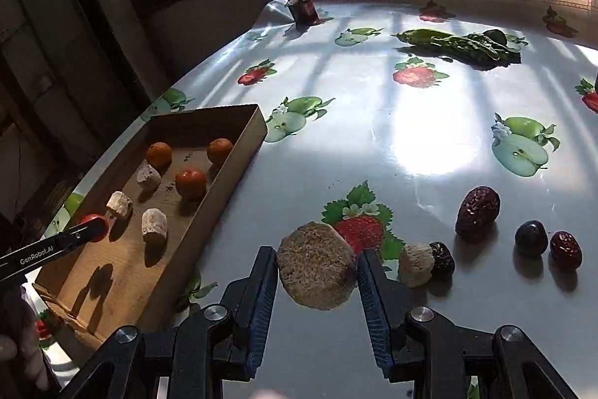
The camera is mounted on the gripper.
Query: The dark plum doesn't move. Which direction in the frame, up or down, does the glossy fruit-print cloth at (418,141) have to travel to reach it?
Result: down
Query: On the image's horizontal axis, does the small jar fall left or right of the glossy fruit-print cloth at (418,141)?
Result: left
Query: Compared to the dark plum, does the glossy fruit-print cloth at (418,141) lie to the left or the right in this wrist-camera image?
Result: left
